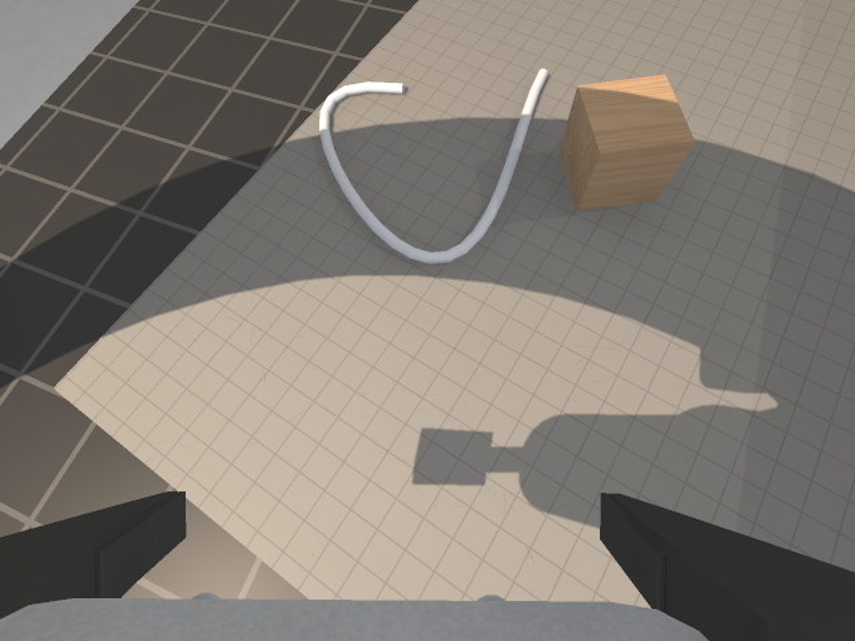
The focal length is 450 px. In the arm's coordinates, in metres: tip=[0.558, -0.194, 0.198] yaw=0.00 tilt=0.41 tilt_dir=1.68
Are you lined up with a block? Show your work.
Block: at (623, 142)
Spot straight below the gripper: (421, 509)
Offset right in the image: about 0.102 m
Offset up in the image: about 0.170 m
Image right, in the arm's axes = (cos(yaw), sin(yaw)) = (cos(0.00), sin(0.00)) = (1.000, 0.000)
Image up, in the arm's axes = (-sin(yaw), cos(yaw)) = (0.000, 1.000)
Move = offset right * image right + offset up * image up = 0.102 * (1.000, 0.000) + 0.170 * (0.000, 1.000) = (0.102, 0.170) m
Goal = tip + move = (0.558, -0.194) + (0.102, 0.170) = (0.660, -0.024) m
Length of the move = sqrt(0.102^2 + 0.170^2) = 0.198 m
Lined up (within 0.02 m)? 0.198 >= 0.02, so no
